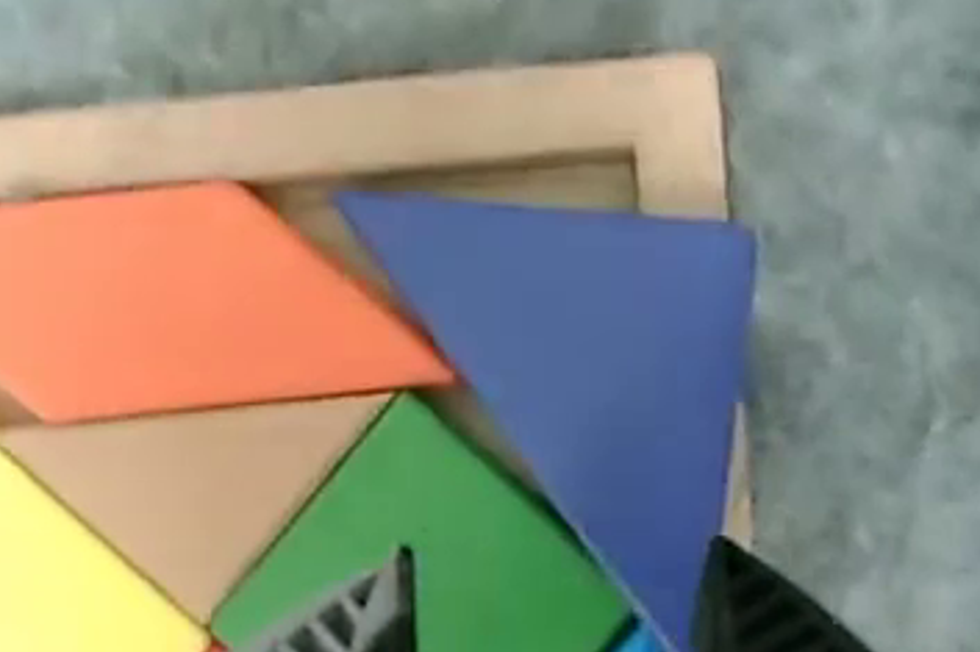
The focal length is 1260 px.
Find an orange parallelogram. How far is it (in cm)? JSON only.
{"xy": [123, 292], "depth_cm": 14.2}
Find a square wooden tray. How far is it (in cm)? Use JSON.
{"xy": [234, 140], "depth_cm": 14.4}
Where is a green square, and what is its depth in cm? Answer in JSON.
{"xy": [442, 570], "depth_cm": 14.0}
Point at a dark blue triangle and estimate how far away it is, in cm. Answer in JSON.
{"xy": [581, 348], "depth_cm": 13.9}
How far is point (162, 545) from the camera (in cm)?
14.1
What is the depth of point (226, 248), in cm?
14.2
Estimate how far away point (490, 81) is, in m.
0.142
